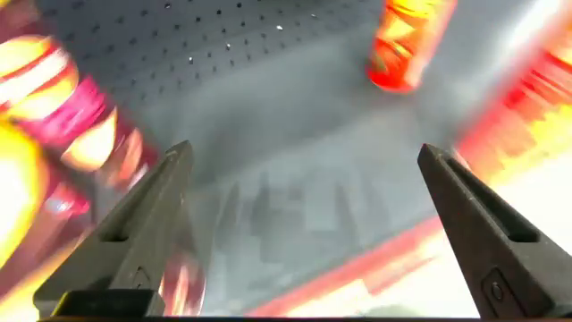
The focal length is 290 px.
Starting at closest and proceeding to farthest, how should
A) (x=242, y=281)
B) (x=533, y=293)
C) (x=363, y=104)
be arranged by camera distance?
(x=533, y=293), (x=242, y=281), (x=363, y=104)

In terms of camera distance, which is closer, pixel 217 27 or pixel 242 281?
pixel 242 281

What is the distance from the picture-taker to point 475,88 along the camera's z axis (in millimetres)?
361

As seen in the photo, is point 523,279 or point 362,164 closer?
point 523,279

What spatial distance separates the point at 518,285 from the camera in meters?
0.071

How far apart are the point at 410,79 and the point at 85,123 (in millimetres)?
355

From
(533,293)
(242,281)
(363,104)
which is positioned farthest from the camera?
(363,104)

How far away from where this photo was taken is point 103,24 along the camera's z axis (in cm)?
31.1

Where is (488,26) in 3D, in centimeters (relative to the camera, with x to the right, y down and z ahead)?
(28.9, -20.7, 41.7)

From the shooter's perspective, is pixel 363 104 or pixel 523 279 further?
pixel 363 104

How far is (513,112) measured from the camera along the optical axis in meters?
0.218

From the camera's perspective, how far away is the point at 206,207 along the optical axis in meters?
0.307

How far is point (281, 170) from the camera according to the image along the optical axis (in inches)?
12.76

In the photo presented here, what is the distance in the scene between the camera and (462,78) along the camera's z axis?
1.218 ft

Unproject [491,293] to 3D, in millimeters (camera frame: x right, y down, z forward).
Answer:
(57, 35, 81)

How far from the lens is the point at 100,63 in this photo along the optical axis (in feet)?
1.109

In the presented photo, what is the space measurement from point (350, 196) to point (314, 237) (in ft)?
0.191

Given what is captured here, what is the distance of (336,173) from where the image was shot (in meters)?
0.317

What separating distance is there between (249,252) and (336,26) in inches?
14.06

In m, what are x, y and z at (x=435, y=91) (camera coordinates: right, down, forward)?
(0.185, -0.097, 0.363)

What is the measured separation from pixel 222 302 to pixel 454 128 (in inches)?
12.22

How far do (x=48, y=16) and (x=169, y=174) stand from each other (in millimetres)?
315

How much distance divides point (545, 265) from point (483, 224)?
0.054 feet
